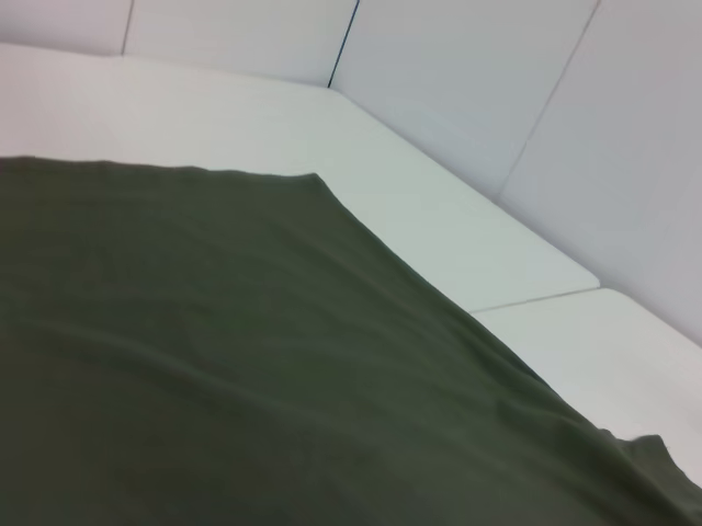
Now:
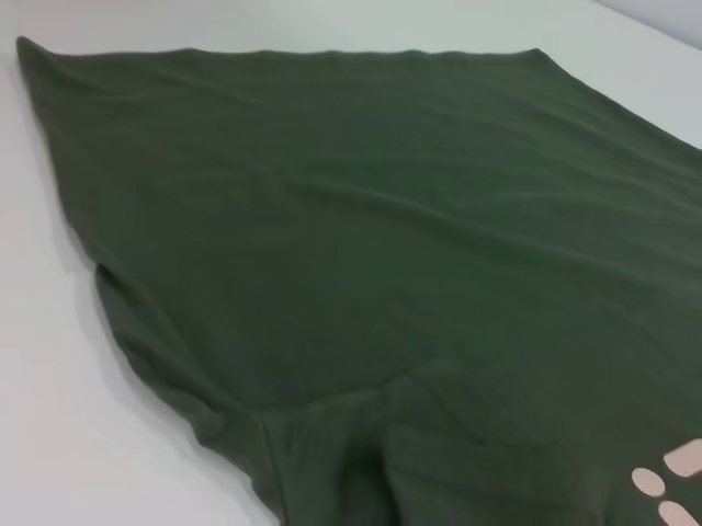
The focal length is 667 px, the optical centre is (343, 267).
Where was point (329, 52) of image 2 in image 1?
[102, 162]
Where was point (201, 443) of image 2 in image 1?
out of view
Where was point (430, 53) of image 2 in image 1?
[210, 170]
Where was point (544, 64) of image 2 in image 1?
[320, 191]
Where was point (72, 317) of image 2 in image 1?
out of view
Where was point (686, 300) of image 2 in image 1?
[402, 464]
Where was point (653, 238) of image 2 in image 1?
[385, 393]
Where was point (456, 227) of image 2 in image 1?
[198, 384]
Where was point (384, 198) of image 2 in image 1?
[126, 349]
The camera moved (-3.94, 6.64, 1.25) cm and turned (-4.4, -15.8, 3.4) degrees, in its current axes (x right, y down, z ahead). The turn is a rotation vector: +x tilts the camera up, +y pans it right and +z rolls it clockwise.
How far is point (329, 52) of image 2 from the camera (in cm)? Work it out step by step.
Match in image 1: (102, 162)
Lens distortion: small
Corrected for the turn = (102, 162) rotated by (4.4, 15.8, -3.4) degrees = (287, 125)
Disparity in y = 125 - 52 = 73 px
Pixels from centre = 125 - 267 = -142 px
Depth = (focal length · move down - pixels from centre · move ahead) / disparity = (667 · 6.64 - (-142) · 1.25) / 73 = (4428.88 - (-177.5)) / 73 = 4606.38 / 73 = 63.1 cm
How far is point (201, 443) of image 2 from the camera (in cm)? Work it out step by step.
Match in image 1: out of view, so can't triangulate
Depth by eye ≈ 25.3 cm
